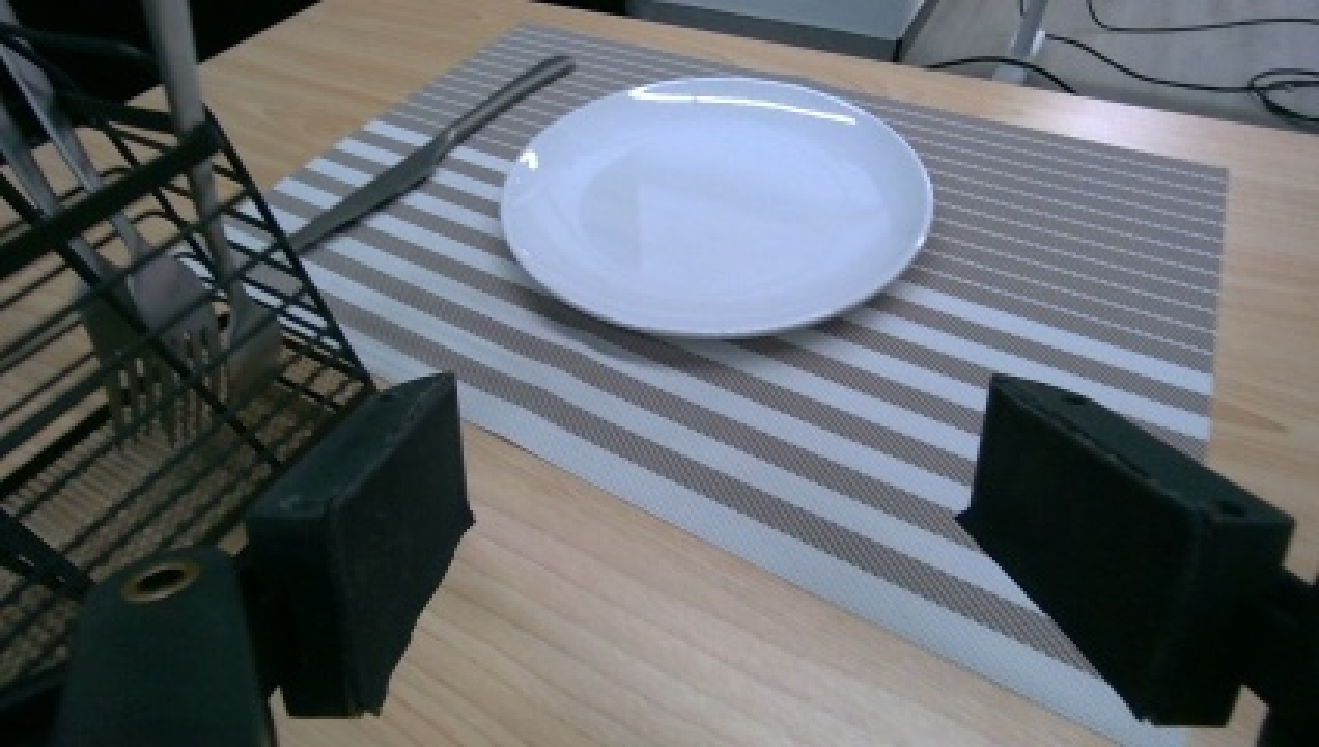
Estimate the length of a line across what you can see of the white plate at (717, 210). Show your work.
Actual span ≈ 19.6 cm
Edges: (502, 208), (931, 208)
Apparent span = 931 − 502 = 429 px
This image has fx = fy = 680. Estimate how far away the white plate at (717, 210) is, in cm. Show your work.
Distance = focal length × actual span ÷ apparent span = 680 × 19.6 ÷ 429 = 31.1 cm
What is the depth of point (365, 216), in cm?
35.1
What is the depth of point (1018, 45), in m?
1.561
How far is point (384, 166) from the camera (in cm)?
38.2
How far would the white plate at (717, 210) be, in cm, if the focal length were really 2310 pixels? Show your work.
Distance = focal length × actual span ÷ apparent span = 2310 × 19.6 ÷ 429 = 105.5 cm
